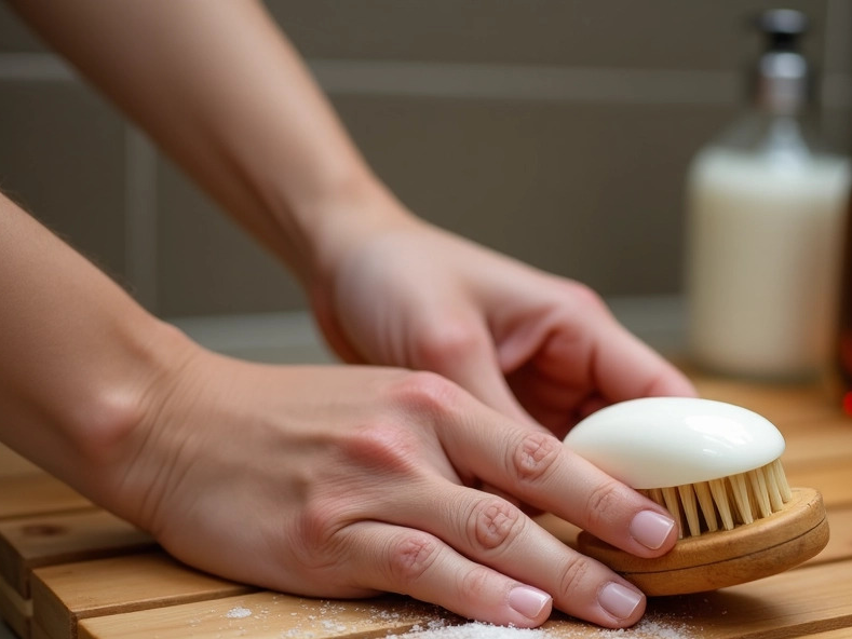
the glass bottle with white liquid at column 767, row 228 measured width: 2.9 inches
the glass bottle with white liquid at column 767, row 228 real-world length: 7.1 inches
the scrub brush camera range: 28.3 inches
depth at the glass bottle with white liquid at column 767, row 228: 40.3 inches
